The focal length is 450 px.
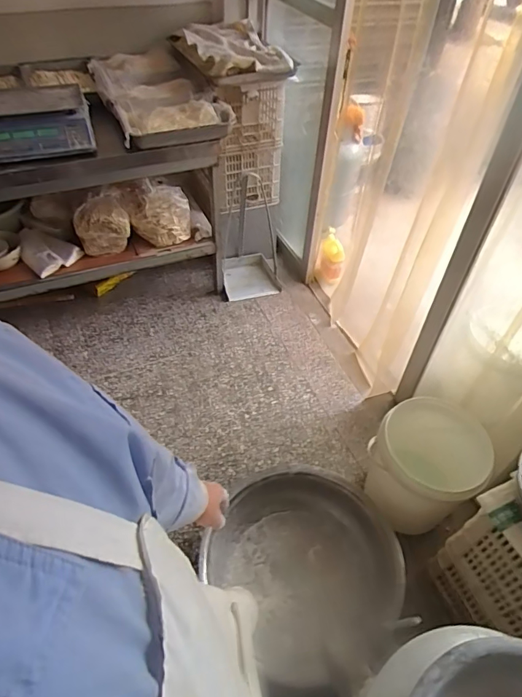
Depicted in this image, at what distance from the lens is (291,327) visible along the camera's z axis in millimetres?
2056

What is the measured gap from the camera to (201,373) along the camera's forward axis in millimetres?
1827

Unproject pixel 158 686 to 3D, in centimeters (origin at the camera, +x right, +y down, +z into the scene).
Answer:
(-5.4, 17.8, 23.8)

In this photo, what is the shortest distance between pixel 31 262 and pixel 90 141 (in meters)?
0.516

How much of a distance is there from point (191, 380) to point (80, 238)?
0.676m

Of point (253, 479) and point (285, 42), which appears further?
point (285, 42)

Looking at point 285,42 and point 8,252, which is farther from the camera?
point 285,42

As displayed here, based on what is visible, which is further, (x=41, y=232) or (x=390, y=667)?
(x=41, y=232)

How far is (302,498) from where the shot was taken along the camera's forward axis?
1.437 meters

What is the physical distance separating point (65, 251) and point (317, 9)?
1288 millimetres

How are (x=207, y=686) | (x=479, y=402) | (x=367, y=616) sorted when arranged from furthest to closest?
(x=479, y=402) > (x=367, y=616) > (x=207, y=686)

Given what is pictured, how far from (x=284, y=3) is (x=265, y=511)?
1.906 metres

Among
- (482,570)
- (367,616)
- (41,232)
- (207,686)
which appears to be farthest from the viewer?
(41,232)

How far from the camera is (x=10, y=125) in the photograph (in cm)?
127.6

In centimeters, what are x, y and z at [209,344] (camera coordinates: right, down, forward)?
(-22.0, -1.7, 193.1)

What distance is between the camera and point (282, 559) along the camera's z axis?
1.389 meters

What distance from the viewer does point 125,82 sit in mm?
1701

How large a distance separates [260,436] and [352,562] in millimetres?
528

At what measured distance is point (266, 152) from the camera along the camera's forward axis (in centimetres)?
200.3

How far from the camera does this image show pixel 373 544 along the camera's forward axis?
4.365ft

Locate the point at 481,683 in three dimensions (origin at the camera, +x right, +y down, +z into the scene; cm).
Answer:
(28.8, 43.7, 58.9)

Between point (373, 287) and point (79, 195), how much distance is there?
4.781 feet

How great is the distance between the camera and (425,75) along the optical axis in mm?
1331
